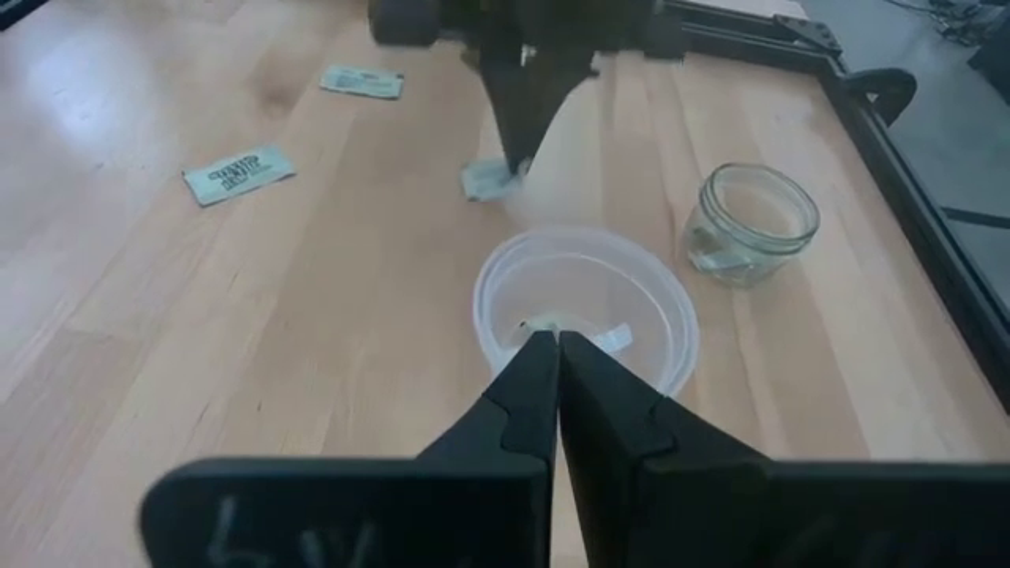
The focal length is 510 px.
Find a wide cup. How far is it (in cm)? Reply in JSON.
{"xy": [584, 300], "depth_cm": 29.5}
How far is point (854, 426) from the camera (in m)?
0.28
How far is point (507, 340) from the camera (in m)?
0.28
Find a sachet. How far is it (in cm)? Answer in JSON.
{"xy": [491, 180], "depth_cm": 36.4}
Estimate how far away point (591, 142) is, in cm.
40.8
